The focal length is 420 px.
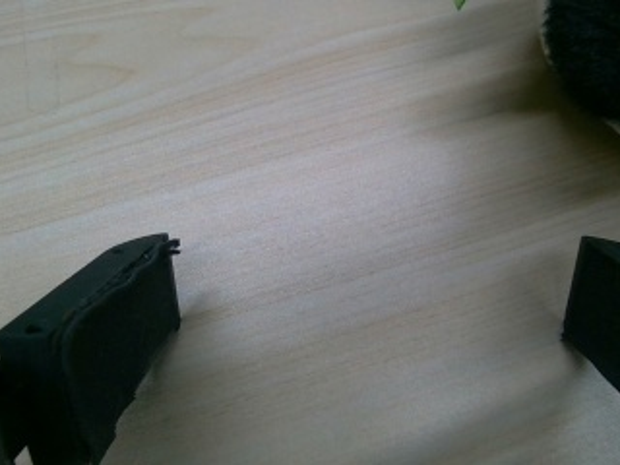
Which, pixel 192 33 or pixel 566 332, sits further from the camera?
pixel 192 33

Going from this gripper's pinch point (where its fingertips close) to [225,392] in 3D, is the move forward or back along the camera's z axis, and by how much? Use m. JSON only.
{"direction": "back", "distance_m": 0.018}

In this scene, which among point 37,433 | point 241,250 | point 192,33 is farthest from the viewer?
point 192,33

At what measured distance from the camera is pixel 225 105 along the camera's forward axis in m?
0.131

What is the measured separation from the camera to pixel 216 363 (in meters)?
0.098

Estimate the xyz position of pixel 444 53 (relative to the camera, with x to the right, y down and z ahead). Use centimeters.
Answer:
(4.5, -5.9, 13.6)

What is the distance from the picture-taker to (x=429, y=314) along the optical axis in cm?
10.0

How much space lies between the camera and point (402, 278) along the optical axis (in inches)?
4.11

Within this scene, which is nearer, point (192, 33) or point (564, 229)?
point (564, 229)

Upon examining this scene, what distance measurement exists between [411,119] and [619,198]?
6.2cm

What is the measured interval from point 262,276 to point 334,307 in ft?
0.064

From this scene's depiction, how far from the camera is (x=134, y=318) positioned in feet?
0.247

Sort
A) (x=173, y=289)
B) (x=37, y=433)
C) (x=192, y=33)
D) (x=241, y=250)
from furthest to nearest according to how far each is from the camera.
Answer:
(x=192, y=33) > (x=241, y=250) > (x=173, y=289) > (x=37, y=433)

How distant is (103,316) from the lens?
67 mm

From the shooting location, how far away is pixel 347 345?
98mm

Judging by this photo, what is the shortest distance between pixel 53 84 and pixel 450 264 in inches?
5.28

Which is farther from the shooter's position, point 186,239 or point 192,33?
point 192,33

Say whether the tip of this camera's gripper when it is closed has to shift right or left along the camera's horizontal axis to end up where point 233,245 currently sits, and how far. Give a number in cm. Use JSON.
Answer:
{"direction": "left", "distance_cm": 3.6}

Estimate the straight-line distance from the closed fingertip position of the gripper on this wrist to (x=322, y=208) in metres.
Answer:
0.019

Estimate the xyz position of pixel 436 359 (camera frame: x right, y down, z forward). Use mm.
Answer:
(29, 29, 95)

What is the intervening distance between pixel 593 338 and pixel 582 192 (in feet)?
0.165

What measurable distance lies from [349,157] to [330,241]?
0.027 meters

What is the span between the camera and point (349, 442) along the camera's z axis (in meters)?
0.089

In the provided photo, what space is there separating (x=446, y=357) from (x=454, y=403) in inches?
0.40

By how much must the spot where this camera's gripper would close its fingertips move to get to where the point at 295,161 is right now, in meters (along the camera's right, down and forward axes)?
(-0.020, -0.028, 0.008)

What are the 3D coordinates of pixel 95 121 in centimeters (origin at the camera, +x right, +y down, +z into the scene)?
(-6.5, -3.4, 13.1)

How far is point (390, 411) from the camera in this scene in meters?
0.091
